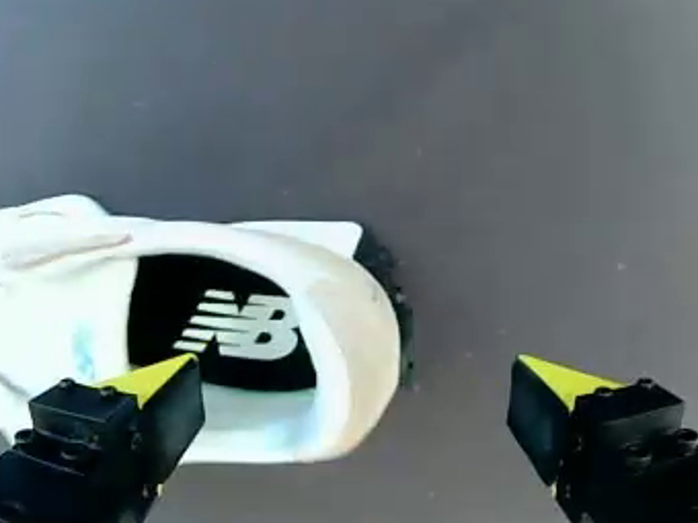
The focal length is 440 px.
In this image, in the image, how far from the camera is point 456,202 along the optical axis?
22.0cm

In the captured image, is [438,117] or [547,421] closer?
[547,421]

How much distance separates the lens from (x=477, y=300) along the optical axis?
0.731 ft

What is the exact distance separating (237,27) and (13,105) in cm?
16.2

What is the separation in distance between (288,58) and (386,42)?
0.180 feet

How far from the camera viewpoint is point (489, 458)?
228mm

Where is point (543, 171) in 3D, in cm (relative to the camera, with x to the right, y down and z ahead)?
(10.8, -4.8, 22.1)

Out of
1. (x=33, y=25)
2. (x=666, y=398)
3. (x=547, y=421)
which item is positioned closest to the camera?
(x=666, y=398)

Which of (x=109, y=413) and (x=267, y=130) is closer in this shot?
(x=109, y=413)

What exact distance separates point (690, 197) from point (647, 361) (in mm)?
114

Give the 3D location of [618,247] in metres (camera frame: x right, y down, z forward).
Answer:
(0.161, -0.004, 0.225)

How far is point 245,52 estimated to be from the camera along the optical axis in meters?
0.21

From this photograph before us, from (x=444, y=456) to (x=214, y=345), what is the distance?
0.14m

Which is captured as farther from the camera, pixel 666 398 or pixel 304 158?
pixel 304 158

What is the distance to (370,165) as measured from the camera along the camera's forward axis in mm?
217

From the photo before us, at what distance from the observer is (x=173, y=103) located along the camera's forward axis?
21.2 cm

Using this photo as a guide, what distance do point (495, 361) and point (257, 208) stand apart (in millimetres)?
151

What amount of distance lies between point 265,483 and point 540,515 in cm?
17.6

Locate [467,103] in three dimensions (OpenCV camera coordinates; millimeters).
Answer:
(64, -84, 217)

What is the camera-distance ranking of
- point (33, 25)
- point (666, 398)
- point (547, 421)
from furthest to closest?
1. point (33, 25)
2. point (547, 421)
3. point (666, 398)

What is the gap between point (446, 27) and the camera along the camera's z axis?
8.43 inches

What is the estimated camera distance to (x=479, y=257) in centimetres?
22.2

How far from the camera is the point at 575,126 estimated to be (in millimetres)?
220
